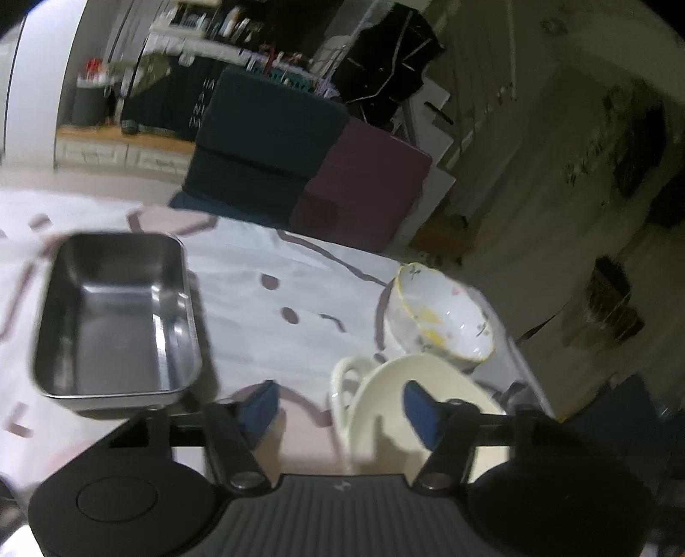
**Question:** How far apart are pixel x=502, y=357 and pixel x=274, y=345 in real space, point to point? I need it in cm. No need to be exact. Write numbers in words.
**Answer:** Thirty-five centimetres

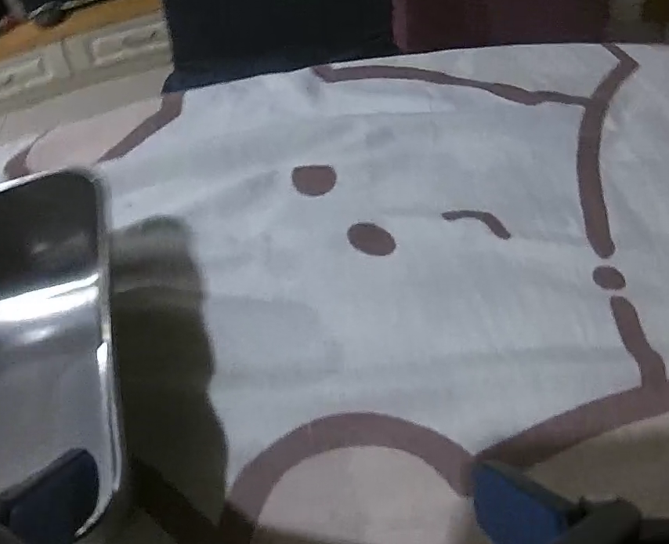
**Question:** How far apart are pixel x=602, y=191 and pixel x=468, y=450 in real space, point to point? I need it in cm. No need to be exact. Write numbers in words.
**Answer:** Fourteen centimetres

